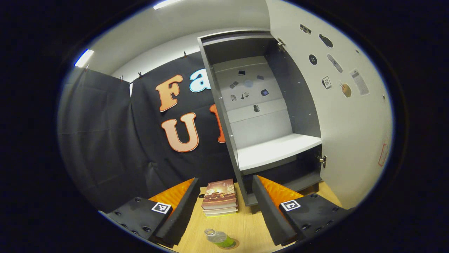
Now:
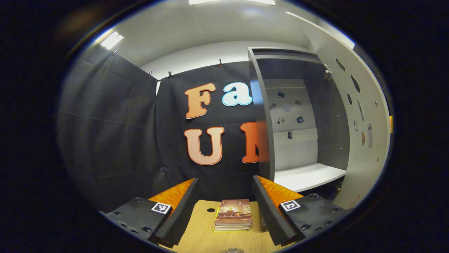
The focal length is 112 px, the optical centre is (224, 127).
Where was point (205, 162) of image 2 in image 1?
[185, 148]
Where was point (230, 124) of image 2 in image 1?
[201, 108]
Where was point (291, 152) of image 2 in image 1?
[261, 125]
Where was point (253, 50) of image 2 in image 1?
[201, 38]
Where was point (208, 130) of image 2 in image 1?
[181, 118]
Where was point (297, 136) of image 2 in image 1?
[264, 108]
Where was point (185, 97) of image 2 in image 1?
[156, 92]
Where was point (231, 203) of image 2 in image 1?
[216, 185]
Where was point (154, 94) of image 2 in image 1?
[129, 96]
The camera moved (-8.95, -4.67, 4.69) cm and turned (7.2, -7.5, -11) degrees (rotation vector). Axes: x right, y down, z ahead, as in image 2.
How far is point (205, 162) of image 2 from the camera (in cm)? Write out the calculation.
Match in image 1: (185, 148)
Lens distortion: too large to triangulate
Depth by eye ≈ 74.5 cm
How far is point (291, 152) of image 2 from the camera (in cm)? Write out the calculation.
Match in image 1: (261, 125)
Lens distortion: too large to triangulate
Depth by eye ≈ 50.6 cm
